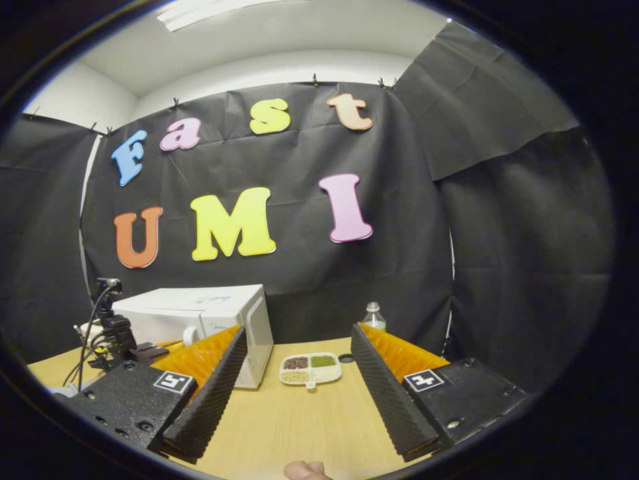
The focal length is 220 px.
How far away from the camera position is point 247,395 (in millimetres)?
355

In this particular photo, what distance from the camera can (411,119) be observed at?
81.8cm

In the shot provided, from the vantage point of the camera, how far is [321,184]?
79.9cm

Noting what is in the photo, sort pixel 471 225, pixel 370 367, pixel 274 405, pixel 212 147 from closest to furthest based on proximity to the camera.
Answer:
pixel 370 367
pixel 274 405
pixel 471 225
pixel 212 147

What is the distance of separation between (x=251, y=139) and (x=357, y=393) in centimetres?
106.3

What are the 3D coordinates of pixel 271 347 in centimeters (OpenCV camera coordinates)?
(-14.8, 40.9, 61.6)

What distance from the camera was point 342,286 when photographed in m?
0.77

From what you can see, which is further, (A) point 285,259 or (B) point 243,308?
(A) point 285,259

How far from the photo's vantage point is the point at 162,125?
0.71 m

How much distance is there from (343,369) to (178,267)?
75.6cm

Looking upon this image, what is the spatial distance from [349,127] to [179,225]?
885mm

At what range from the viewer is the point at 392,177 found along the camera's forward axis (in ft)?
2.64

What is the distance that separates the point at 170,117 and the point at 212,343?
1.23 m

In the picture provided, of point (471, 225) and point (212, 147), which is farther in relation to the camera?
point (212, 147)

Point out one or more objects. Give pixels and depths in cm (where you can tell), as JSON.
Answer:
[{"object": "tray", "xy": [310, 369], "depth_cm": 47.4}, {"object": "worktop", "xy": [289, 421]}]

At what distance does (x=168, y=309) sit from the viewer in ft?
1.24

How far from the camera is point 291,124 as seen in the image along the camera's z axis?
821 millimetres

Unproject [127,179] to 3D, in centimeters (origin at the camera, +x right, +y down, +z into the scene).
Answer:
(-91.8, -35.4, 67.4)
